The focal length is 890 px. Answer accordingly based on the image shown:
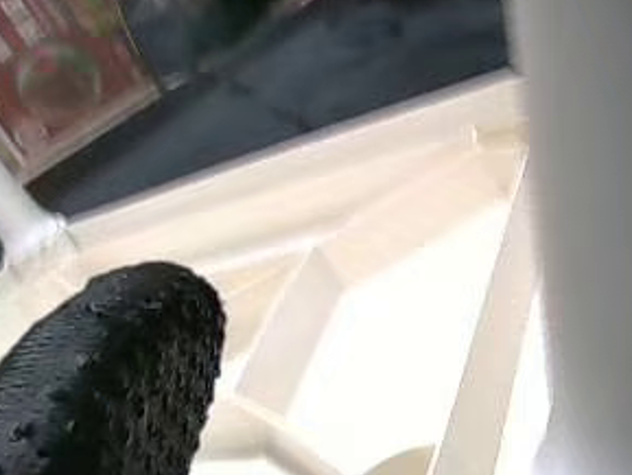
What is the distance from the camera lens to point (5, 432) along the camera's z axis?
0.070 meters

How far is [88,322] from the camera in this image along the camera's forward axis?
0.275 ft

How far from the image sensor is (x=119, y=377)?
79 millimetres

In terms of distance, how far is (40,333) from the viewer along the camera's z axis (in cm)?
8.4

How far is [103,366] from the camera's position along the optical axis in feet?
0.255
